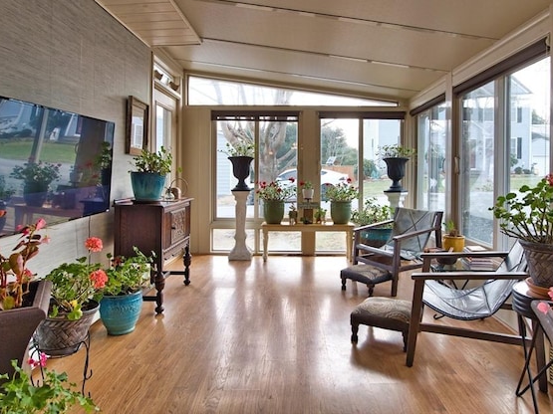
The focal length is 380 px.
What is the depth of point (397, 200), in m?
5.086
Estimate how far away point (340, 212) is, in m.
5.086
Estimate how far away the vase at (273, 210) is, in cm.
507.0
